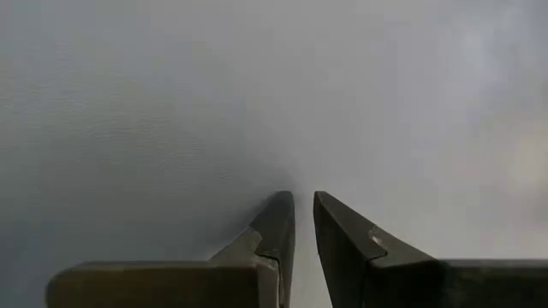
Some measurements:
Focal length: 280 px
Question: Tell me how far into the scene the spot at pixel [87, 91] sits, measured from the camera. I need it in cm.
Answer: 6.8 centimetres

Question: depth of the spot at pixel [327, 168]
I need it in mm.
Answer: 103 millimetres

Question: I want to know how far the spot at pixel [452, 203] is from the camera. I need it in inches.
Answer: 5.4 inches

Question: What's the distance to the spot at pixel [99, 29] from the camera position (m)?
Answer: 0.068 metres

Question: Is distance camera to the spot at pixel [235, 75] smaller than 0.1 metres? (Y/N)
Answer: Y

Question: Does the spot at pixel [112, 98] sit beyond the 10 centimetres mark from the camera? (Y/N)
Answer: N

